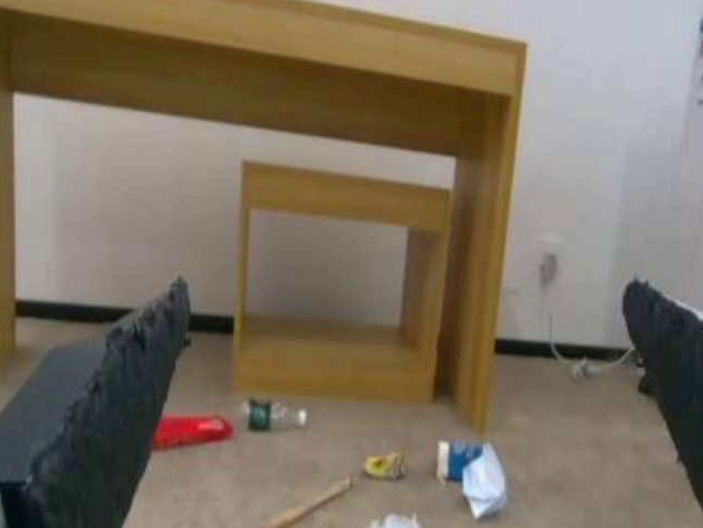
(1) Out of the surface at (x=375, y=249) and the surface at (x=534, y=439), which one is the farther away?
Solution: The surface at (x=375, y=249) lies farther out.
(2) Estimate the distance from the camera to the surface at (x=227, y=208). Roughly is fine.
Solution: About 188 cm.
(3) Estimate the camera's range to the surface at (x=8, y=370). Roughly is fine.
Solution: Close to 143 cm.
